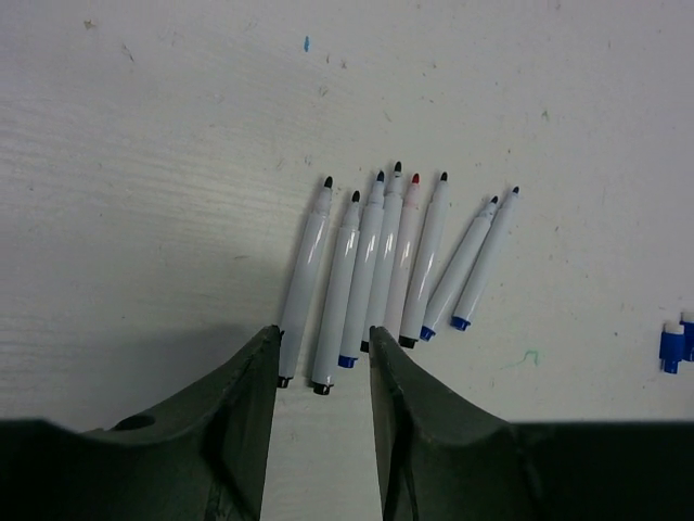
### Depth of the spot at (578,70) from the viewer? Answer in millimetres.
about 269 millimetres

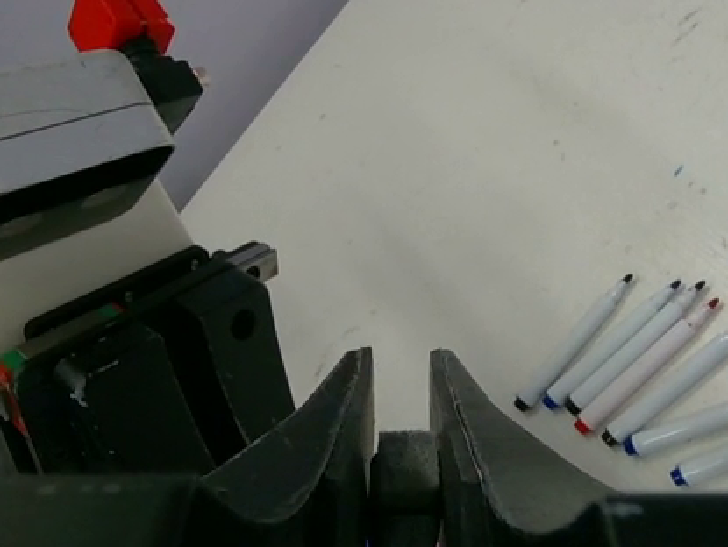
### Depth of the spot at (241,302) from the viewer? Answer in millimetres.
about 172 millimetres

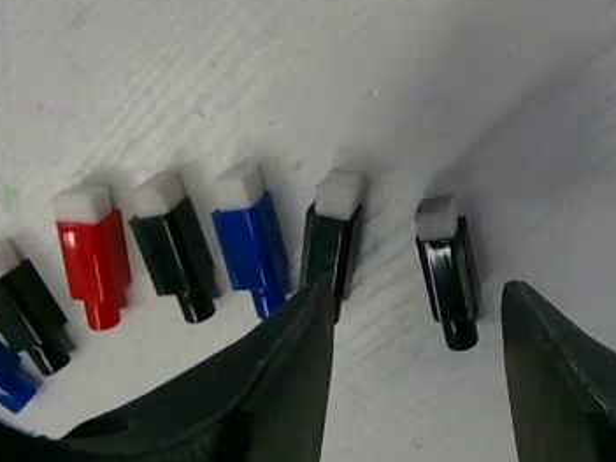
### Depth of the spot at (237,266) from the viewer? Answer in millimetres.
about 183 millimetres

